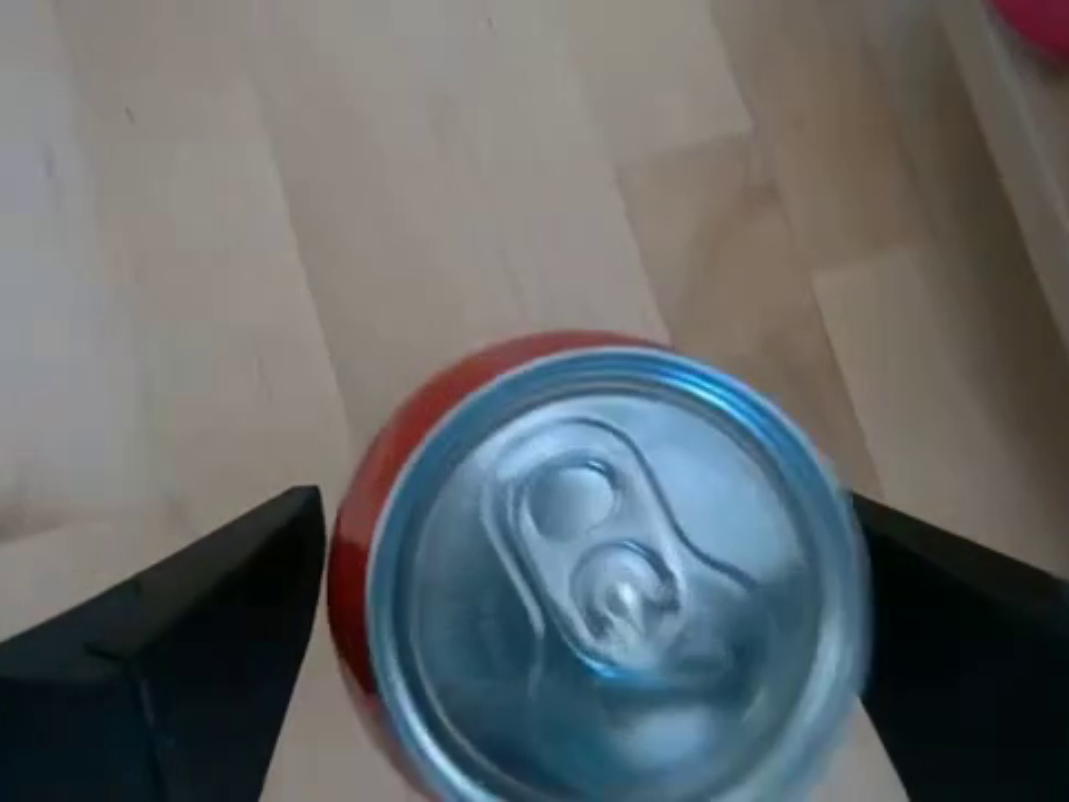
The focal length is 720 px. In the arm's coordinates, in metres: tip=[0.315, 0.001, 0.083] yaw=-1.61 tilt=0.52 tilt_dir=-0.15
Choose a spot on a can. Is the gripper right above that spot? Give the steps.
Can: at (597, 564)
Going straight down, the gripper lands at: (560, 523)
Gap right in the image ≈ 0.000 m
Gap up in the image ≈ -0.005 m
Image right, in the arm's axes = (cos(yaw), sin(yaw)) = (cos(-1.61), sin(-1.61)) = (-0.039, -0.999)
Image up, in the arm's axes = (-sin(yaw), cos(yaw)) = (0.999, -0.039)
Move = gap right * image right + gap up * image up = 0.000 * (-0.039, -0.999) + (-0.005) * (0.999, -0.039) = (-0.005, 0.000) m
New position = tip + move = (0.315, 0.001) + (-0.005, 0.000) = (0.310, 0.001) m
Length of the move = sqrt((-0.005)^2 + 0.000^2) = 0.005 m
Lined up (within 0.02 m)? 0.005 < 0.02, so yes
